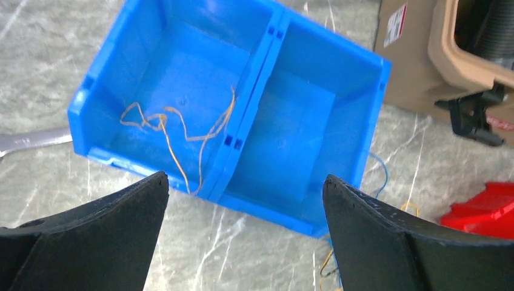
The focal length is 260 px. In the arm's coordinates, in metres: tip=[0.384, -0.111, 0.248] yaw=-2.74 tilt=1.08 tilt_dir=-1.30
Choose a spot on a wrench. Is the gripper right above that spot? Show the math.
Wrench: pixel (52, 136)
Spot straight below the gripper: (221, 184)
Error right in the image ≈ -0.209 m
Error up in the image ≈ 0.058 m
Image right, in the arm's axes = (cos(yaw), sin(yaw)) = (cos(-2.74), sin(-2.74)) = (-0.920, -0.391)
Image up, in the arm's axes = (-sin(yaw), cos(yaw)) = (0.391, -0.920)
Move = error right · image right + error up · image up = -0.209 · (-0.920, -0.391) + 0.058 · (0.391, -0.920) = (0.215, 0.028) m
Target = tip + move = (0.384, -0.111) + (0.215, 0.028) = (0.599, -0.083) m
Length of the move = √(0.215² + 0.028²) = 0.217 m
Lined up (within 0.02 m)? 0.217 ≥ 0.02, so no
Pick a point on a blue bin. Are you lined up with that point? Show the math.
Blue bin: pixel (184, 50)
Spot straight below the gripper: (221, 184)
Error right in the image ≈ -0.051 m
Error up in the image ≈ 0.194 m
Image right, in the arm's axes = (cos(yaw), sin(yaw)) = (cos(-2.74), sin(-2.74)) = (-0.920, -0.391)
Image up, in the arm's axes = (-sin(yaw), cos(yaw)) = (0.391, -0.920)
Move = error right · image right + error up · image up = -0.051 · (-0.920, -0.391) + 0.194 · (0.391, -0.920) = (0.123, -0.159) m
Target = tip + move = (0.384, -0.111) + (0.123, -0.159) = (0.507, -0.270) m
Length of the move = √(0.123² + (-0.159)²) = 0.201 m
Lined up (within 0.02 m)? 0.201 ≥ 0.02, so no
